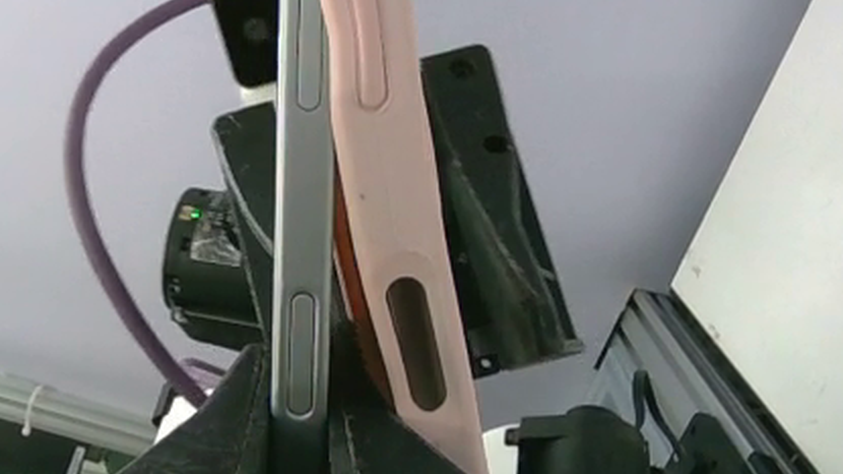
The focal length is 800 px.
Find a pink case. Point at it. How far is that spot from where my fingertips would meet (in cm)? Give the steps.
Where the fingertips would meet: pixel (301, 365), depth ≈ 14.9 cm
Pink case: pixel (380, 64), depth ≈ 10.0 cm
Ahead = object depth - fingertip depth = 10.0 - 14.9 = -4.9 cm
Right of the fingertips ≈ 1.1 cm
Down from the fingertips ≈ -4.4 cm
Total distance = sqrt(ahead^2 + right^2 + down^2) = sqrt((-4.9)^2 + 1.1^2 + (-4.4)^2) = 6.7 cm
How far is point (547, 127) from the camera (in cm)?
70.1
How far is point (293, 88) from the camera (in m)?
0.106
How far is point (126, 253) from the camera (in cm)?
76.2
